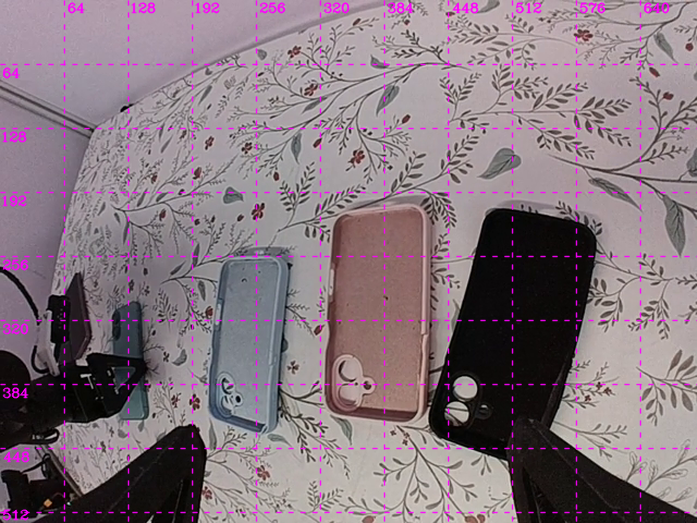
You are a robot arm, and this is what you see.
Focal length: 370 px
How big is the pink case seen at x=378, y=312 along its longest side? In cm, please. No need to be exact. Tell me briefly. My estimate is 15 cm.
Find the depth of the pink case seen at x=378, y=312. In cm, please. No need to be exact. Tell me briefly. Somewhere near 26 cm.
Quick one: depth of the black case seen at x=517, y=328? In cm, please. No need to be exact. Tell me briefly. Around 21 cm.
